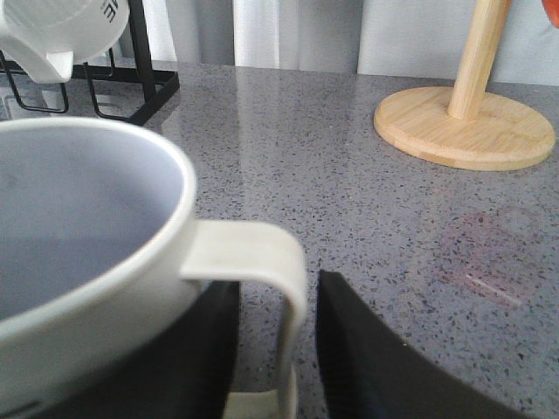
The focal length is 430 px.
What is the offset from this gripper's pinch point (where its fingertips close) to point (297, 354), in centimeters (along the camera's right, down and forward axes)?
(0.5, 3.0, 5.6)

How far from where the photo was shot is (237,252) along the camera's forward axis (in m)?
0.090

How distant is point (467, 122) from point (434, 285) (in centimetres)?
17.5

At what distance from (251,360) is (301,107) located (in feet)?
1.022

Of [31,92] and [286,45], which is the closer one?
[31,92]

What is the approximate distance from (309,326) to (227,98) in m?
0.271

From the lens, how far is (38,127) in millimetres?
127

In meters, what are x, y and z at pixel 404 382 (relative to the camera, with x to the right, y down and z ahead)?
(0.018, 0.026, 0.062)

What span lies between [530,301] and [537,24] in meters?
0.317

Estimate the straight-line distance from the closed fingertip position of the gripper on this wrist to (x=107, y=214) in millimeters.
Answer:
63

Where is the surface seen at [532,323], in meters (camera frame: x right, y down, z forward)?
(0.110, 0.053, 0.187)

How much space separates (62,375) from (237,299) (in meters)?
0.038

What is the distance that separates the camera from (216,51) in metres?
0.503

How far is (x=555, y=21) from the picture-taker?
0.278 metres

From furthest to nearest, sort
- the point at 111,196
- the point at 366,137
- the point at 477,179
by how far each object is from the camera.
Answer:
the point at 366,137 > the point at 477,179 > the point at 111,196

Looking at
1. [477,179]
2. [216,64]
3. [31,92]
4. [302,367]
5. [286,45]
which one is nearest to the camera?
[302,367]

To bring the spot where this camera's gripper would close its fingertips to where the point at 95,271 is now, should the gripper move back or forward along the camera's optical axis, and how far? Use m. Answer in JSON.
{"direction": "forward", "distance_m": 0.022}

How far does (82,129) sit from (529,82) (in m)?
0.446

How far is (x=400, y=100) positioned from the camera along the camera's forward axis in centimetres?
36.7

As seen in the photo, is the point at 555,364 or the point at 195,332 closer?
the point at 195,332

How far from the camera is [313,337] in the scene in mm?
180

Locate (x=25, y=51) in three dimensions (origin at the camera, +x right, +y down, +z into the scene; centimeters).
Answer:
(-14.6, -8.6, 25.2)

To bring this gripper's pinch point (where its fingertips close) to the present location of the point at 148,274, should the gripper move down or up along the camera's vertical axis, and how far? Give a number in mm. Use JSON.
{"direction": "up", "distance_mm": 18}

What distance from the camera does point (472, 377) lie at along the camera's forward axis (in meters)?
0.166

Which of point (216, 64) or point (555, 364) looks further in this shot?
point (216, 64)

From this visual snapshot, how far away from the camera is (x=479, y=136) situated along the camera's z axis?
12.26 inches

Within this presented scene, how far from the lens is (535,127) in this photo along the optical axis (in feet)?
1.069
